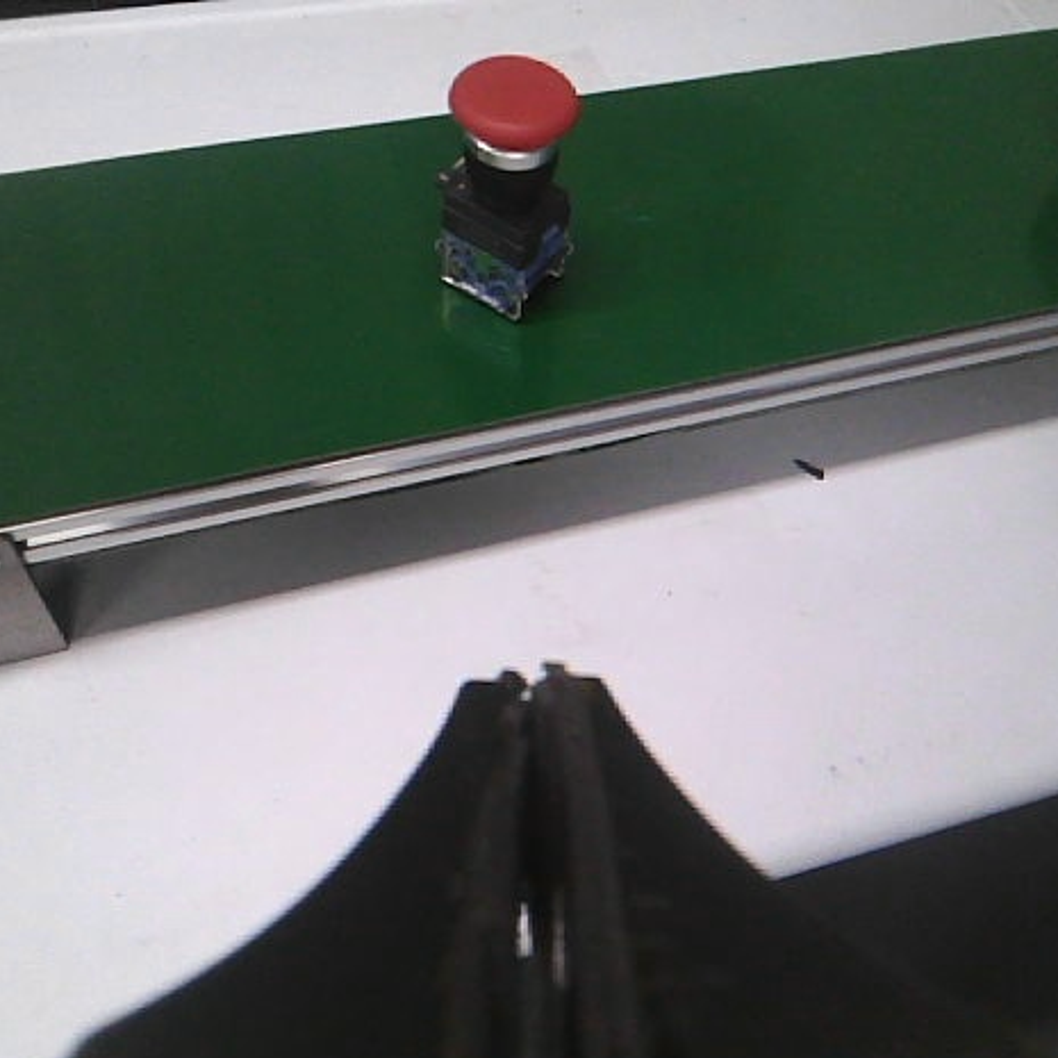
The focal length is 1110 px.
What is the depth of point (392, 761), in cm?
35.6
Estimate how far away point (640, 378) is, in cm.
36.2
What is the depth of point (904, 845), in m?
0.35
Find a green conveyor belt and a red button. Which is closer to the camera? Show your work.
Green conveyor belt: pixel (64, 340), depth: about 35.4 cm
Red button: pixel (515, 103), depth: about 31.4 cm
Depths: 31.4 < 35.4
Answer: red button
